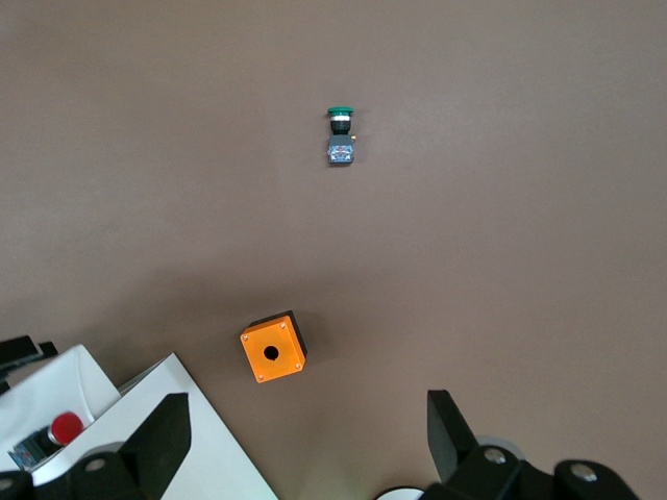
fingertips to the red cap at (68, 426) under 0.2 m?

Nope

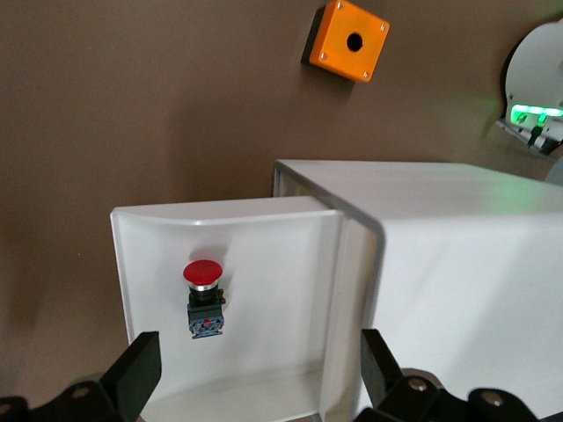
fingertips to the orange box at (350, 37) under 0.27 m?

Nope

